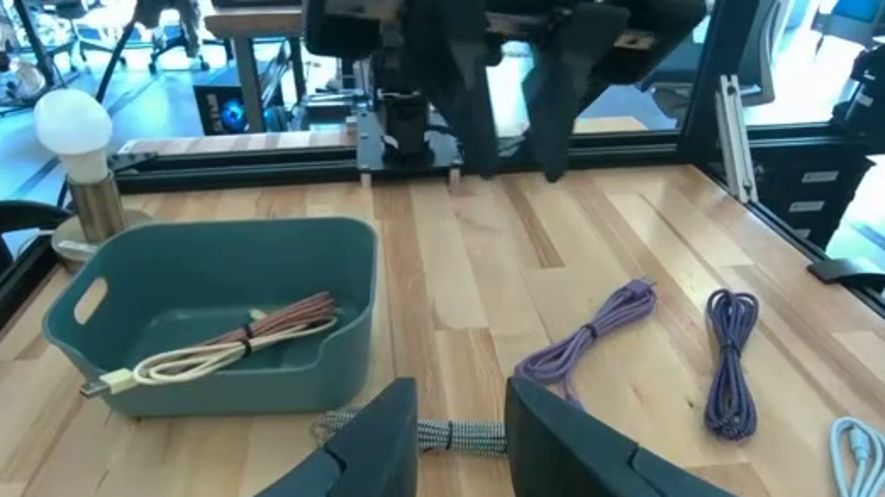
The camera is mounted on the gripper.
What distance along the pointing axis separates the jaws from the teal bin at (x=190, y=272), in metres? approximately 0.334 m
Horizontal alignment with the teal bin requires moving which way, left or right? left
